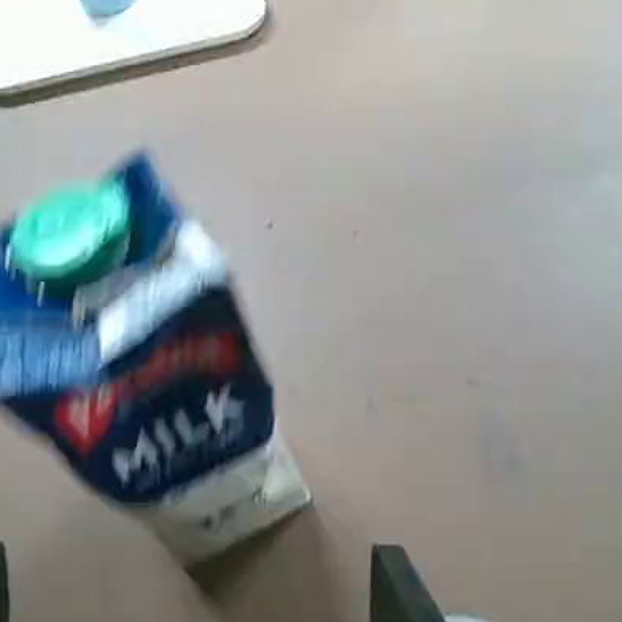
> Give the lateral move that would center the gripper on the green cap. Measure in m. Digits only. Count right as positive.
-0.035
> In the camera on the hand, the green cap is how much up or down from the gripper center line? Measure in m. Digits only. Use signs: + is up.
0.080
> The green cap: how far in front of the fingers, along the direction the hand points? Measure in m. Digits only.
0.024
